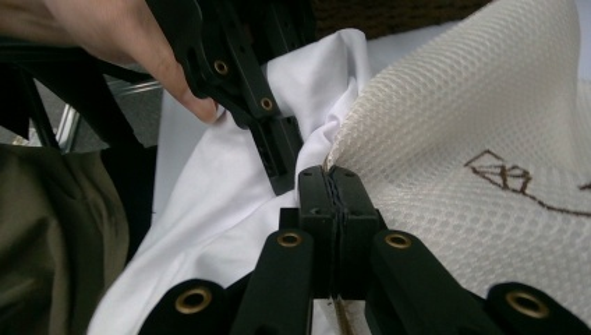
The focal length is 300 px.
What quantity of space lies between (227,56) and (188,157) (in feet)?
0.614

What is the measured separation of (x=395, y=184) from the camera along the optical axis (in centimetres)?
15.9

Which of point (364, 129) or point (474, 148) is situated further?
point (474, 148)

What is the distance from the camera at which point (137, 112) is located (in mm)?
1181

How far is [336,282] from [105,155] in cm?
44.9

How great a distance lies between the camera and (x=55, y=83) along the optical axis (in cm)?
43.4

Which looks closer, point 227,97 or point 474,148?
point 227,97

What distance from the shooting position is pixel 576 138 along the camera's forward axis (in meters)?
0.200

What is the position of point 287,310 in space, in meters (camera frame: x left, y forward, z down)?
(0.001, 0.051, 0.024)

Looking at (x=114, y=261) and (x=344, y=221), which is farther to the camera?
(x=114, y=261)

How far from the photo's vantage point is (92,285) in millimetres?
333

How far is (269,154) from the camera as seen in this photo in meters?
0.160

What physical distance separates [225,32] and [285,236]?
0.327 feet

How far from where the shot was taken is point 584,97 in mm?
219

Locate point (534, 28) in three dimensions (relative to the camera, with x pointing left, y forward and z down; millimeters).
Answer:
(-127, 160, -74)

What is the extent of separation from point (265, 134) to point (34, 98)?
123.2 cm

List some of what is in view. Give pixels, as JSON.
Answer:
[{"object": "mesh bag", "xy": [473, 105]}]

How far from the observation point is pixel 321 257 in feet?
0.259
